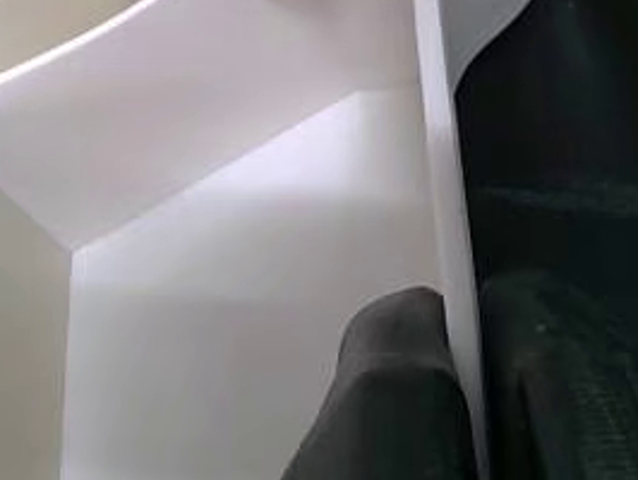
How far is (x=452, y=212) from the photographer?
88 mm

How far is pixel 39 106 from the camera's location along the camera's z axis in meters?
0.13

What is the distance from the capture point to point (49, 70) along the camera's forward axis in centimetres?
13.0

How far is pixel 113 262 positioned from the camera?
15.1 centimetres

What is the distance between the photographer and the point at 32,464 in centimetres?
13.4

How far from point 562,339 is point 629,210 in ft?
0.20

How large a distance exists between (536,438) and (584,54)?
8.2cm

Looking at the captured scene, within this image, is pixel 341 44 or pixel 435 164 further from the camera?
pixel 341 44

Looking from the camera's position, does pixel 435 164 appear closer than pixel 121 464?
Yes

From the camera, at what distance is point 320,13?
0.13m

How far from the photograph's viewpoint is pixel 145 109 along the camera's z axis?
138 millimetres

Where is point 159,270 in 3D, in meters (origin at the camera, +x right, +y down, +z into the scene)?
(-0.023, 0.005, 0.147)

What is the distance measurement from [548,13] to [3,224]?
0.272 ft

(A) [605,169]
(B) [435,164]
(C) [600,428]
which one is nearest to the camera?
(C) [600,428]

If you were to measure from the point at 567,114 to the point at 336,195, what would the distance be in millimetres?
34

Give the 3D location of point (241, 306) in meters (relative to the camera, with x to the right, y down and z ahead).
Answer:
(-0.011, 0.009, 0.139)

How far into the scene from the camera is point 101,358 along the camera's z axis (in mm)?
144

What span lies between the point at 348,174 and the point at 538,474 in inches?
3.17

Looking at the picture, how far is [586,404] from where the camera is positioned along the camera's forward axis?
0.218ft

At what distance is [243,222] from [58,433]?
1.57 inches

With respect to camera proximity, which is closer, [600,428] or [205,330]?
[600,428]

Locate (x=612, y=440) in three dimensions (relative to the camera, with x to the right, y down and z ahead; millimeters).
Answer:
(20, 13, 64)

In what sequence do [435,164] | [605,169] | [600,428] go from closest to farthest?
[600,428] → [435,164] → [605,169]
